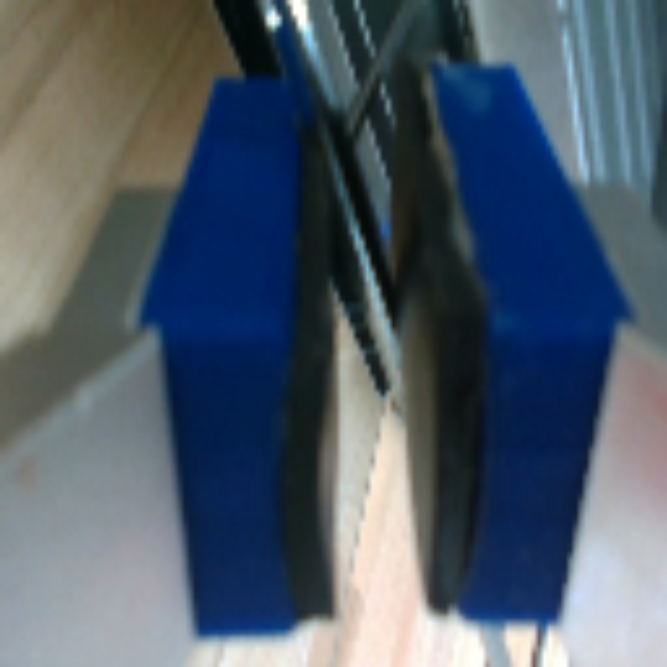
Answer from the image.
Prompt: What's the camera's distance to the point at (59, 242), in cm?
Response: 15.8

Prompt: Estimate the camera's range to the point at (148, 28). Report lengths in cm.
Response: 17.7

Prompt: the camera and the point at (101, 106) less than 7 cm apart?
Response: Nope.

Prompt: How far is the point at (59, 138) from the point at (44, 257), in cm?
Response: 2.2

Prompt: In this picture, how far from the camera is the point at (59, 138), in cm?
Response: 15.7

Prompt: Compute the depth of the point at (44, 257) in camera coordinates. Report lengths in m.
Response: 0.154

